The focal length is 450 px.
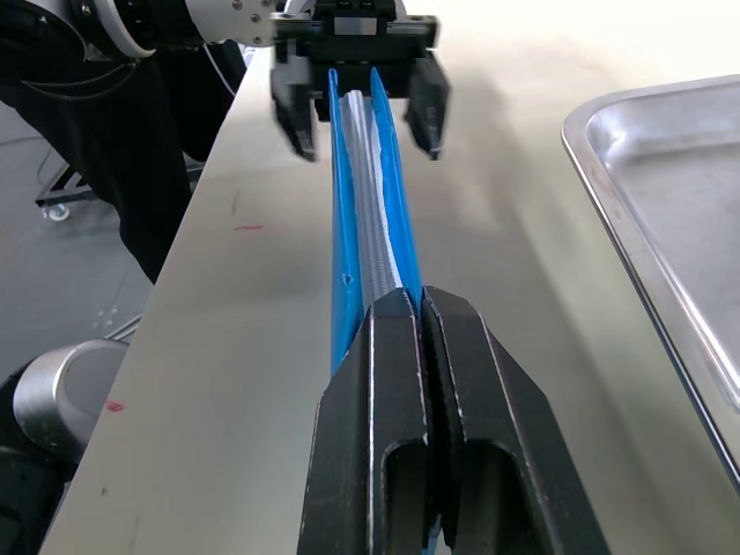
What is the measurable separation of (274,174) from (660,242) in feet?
0.708

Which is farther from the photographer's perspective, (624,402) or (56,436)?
(56,436)

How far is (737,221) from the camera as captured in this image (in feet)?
0.613

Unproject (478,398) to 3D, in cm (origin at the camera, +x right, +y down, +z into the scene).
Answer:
(1.5, 1.7, 6.1)

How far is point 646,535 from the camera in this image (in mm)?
118

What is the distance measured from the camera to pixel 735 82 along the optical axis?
24.3 centimetres

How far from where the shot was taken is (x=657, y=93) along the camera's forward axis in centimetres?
24.8

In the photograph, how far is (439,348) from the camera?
2.75 inches

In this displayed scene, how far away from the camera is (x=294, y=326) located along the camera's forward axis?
0.195 metres

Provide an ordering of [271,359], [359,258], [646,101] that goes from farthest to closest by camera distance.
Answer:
[646,101], [271,359], [359,258]

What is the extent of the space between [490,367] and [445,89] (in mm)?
171

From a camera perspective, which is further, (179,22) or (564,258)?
(179,22)

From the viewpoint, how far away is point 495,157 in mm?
249

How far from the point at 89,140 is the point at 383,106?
72.6 centimetres

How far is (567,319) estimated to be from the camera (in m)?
0.169

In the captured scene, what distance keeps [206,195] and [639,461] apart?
10.38 inches

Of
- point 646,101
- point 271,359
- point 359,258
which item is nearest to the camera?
point 359,258

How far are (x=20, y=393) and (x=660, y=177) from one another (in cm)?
41.4

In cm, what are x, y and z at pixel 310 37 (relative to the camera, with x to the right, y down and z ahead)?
(-2.9, -11.7, 22.2)

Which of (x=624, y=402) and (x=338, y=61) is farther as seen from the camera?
(x=338, y=61)

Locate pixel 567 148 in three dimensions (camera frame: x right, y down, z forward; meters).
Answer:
(0.100, -0.063, 0.227)

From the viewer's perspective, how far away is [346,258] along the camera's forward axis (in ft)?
0.403

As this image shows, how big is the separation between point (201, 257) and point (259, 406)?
10.6cm
